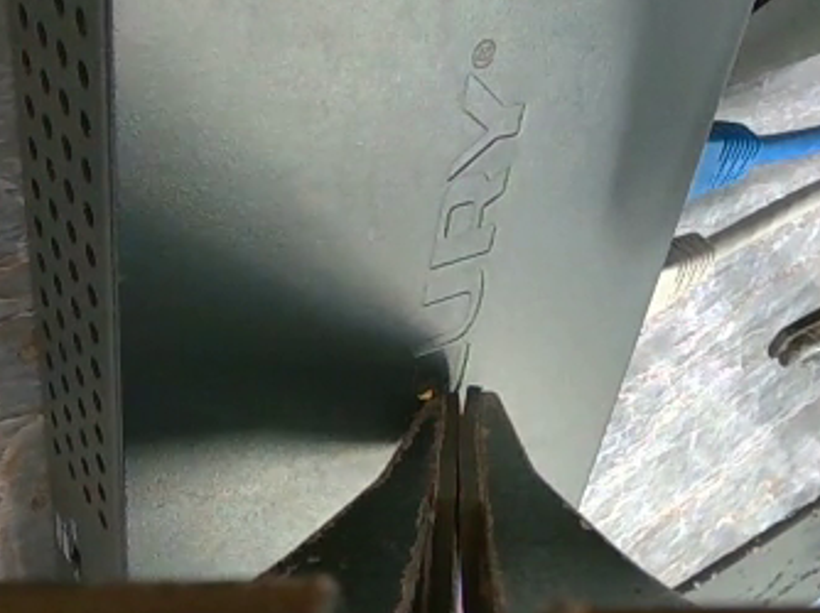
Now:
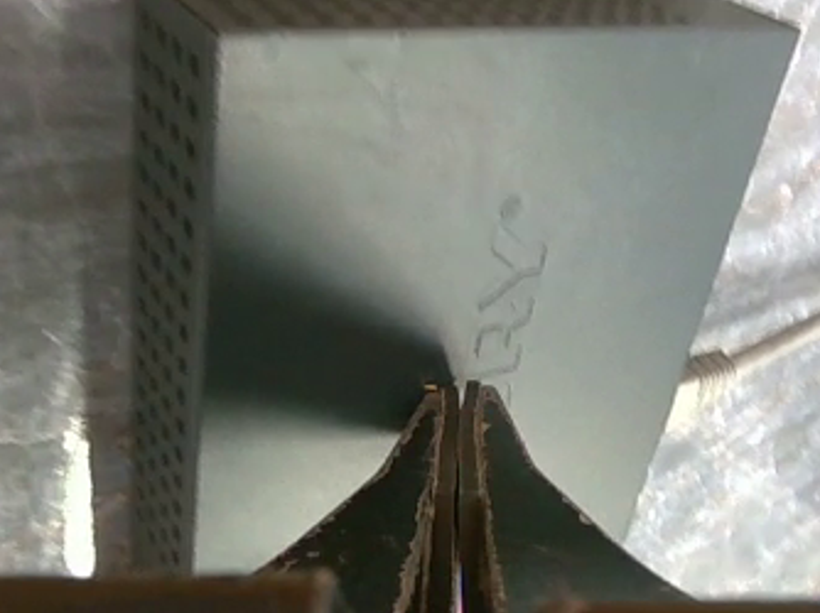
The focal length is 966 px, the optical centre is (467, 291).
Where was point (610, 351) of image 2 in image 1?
[598, 230]
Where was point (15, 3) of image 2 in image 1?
out of view
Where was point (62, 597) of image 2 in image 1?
on the gripper
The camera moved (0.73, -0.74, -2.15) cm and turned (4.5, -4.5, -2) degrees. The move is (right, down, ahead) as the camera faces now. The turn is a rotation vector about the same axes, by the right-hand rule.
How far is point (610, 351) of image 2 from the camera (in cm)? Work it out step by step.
Match in image 1: (598, 230)
Lens distortion: small
Without the rotation = (598, 230) rotated by (-4.5, 4.5, 2) degrees = (677, 312)
Disparity in x = 677 - 610 = 67 px
Pixels from centre = 677 - 467 = 210 px
Depth = (focal length * move right - pixels from centre * move ahead) / disparity = (966 * 0.73 - 210 * (-2.15)) / 67 = (705.18 - (-451.5)) / 67 = 1156.68 / 67 = 17.3 cm
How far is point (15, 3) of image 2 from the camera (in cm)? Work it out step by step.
Match in image 1: out of view, so can't triangulate
Depth by eye ~ 11.0 cm
